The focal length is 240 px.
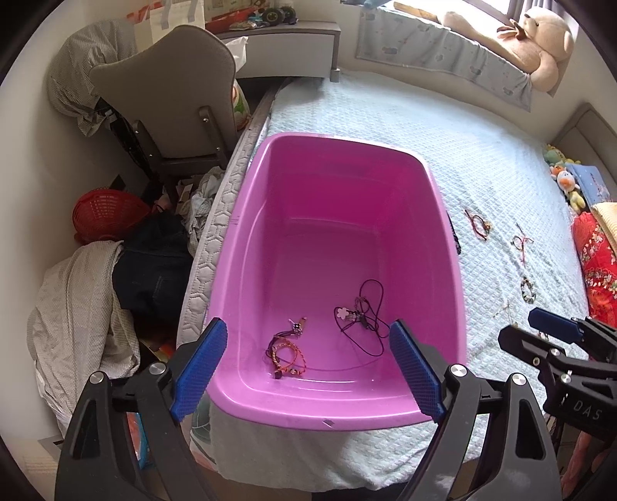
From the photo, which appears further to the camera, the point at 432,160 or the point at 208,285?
the point at 432,160

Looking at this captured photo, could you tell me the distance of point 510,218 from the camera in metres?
0.530

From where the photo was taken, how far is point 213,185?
26.65 inches

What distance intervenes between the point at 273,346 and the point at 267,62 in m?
0.880

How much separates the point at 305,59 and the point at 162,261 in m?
0.804

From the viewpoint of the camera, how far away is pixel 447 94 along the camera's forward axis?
3.023 ft

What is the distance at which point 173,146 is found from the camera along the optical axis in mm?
663

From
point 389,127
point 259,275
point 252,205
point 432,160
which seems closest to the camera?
point 252,205

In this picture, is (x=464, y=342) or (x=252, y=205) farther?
(x=252, y=205)

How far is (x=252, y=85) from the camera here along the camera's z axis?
746 mm

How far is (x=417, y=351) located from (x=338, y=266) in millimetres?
341

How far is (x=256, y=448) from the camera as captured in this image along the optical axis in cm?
27.2

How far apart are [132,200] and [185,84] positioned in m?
0.433

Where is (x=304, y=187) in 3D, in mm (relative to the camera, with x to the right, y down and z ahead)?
(-7, -121, 394)

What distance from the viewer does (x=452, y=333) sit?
0.207m

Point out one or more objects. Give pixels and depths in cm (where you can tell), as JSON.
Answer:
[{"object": "braided bracelet", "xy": [287, 352]}, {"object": "red basket", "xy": [108, 208], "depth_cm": 57.9}, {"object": "red cushion", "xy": [595, 262]}, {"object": "pink plastic bin", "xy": [339, 418], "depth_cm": 16.2}, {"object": "flower charm", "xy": [343, 313], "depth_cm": 38.3}, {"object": "grey chair", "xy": [169, 92], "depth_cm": 43.9}]

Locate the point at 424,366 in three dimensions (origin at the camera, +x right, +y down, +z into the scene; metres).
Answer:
(0.045, 0.042, 0.077)

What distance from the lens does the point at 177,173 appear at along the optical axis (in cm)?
79.2
